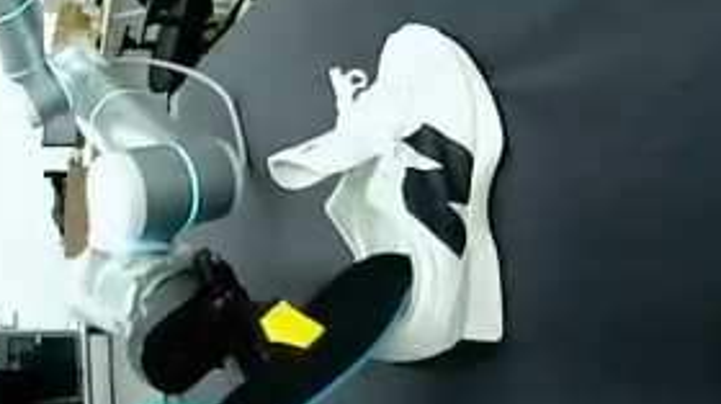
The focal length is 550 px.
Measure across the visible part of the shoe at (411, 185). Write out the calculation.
Actual size ~ 26.2 cm
Endpoints: (344, 69), (500, 339)
Size in pixels = sqrt((500 - 344)**2 + (339 - 69)**2) = 312 px
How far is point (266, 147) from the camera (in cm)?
78.7
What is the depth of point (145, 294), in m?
0.48
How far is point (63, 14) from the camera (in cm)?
286.7
